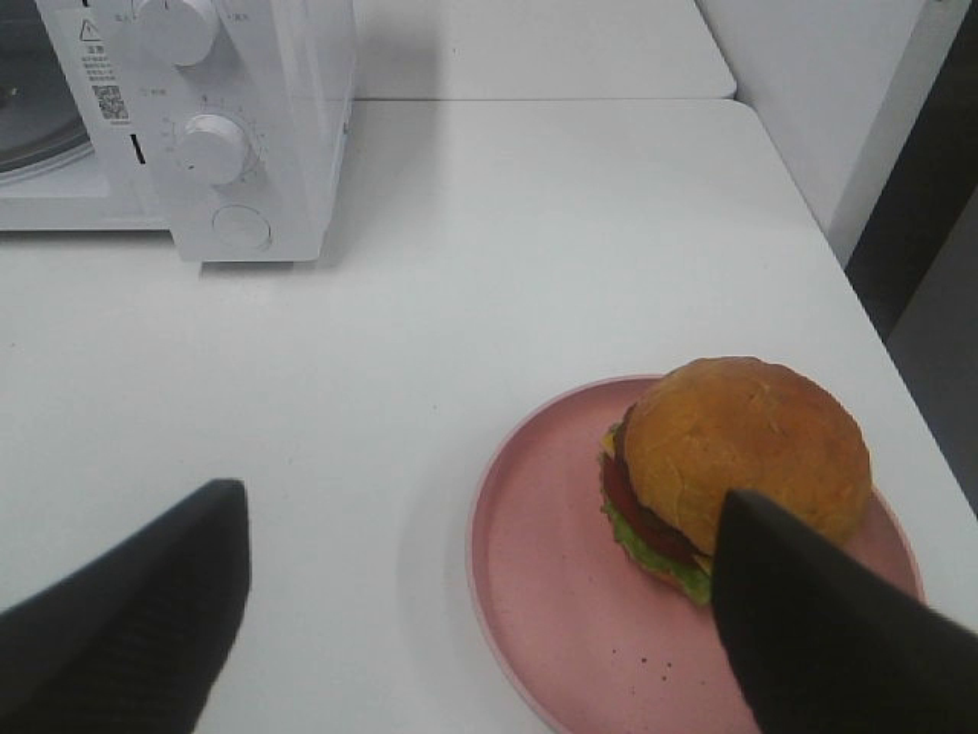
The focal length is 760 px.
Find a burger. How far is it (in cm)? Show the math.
Pixel: (734, 461)
Edge pixels: (611, 522), (852, 416)
Size in the image = √((852 − 611)² + (522 − 416)²) = 263 px
Physical size ≈ 11.6 cm
Distance = focal length × physical size ÷ size in the image = 760 × 11.6 ÷ 263 = 33.5 cm
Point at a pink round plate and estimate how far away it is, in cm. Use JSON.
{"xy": [550, 581], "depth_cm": 36.4}
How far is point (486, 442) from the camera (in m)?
0.432
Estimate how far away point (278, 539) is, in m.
0.388
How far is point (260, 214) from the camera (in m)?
0.489
